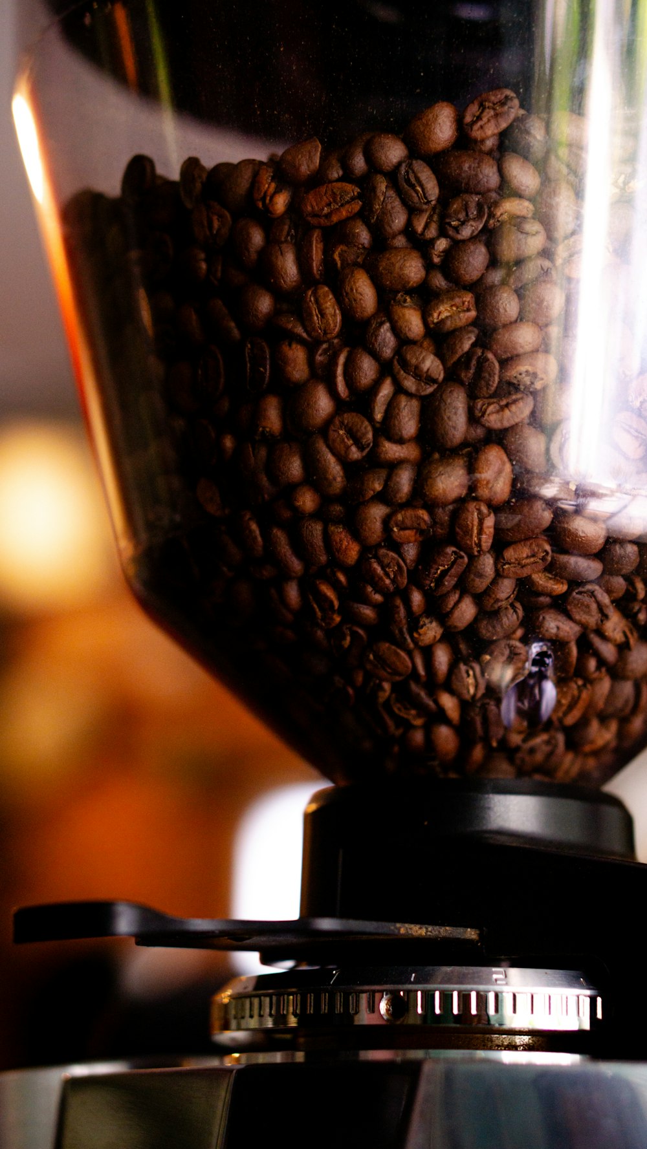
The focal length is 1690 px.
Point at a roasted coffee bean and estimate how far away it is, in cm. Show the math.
Pixel: (467, 171)
Edge pixels: (433, 164), (500, 180)
Apparent size = sqrt((500 - 433)**2 + (180 - 164)**2) = 69 px
Real size ~ 1.1 cm
Depth = focal length * real size / apparent size = 1690 * 1.1 / 69 = 26.9 cm
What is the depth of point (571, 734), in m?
0.316
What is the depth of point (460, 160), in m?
0.285
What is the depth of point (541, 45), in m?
0.286
